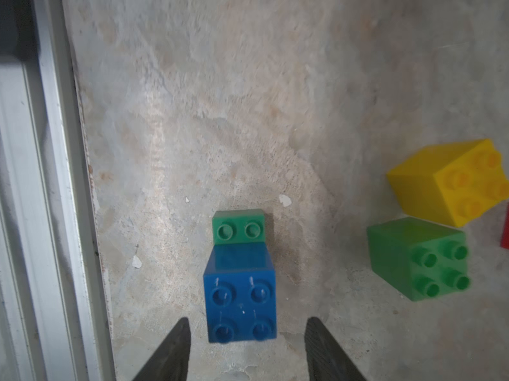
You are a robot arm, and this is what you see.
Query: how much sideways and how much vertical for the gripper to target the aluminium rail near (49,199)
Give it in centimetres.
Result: 13 centimeters left, then 3 centimeters up
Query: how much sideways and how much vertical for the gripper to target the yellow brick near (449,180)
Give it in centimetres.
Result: 10 centimeters right, then 5 centimeters up
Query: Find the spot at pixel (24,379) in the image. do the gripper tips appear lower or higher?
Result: higher
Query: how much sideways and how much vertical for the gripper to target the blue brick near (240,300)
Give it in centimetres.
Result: 0 centimeters left, then 1 centimeter up
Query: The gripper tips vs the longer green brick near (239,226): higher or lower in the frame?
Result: lower
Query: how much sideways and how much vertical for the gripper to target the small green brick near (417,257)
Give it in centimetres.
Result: 9 centimeters right, then 1 centimeter up
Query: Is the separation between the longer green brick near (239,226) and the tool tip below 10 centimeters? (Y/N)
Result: Y
